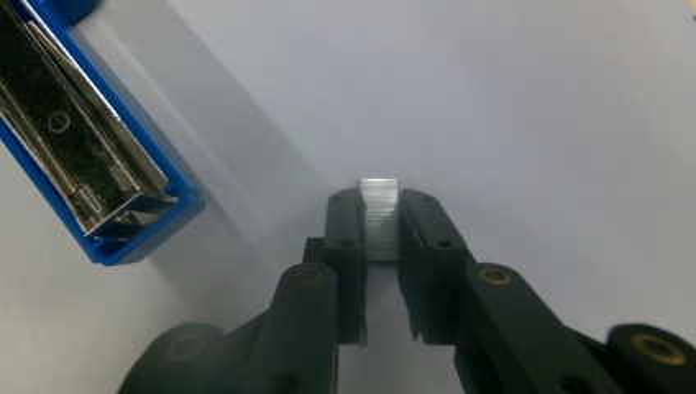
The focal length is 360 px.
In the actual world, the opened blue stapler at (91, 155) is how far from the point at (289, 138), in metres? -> roughly 0.054 meters
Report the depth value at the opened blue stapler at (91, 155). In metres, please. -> roughly 0.074 meters
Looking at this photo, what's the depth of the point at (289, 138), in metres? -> roughly 0.114 meters
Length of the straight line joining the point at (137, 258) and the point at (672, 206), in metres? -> roughly 0.158 meters
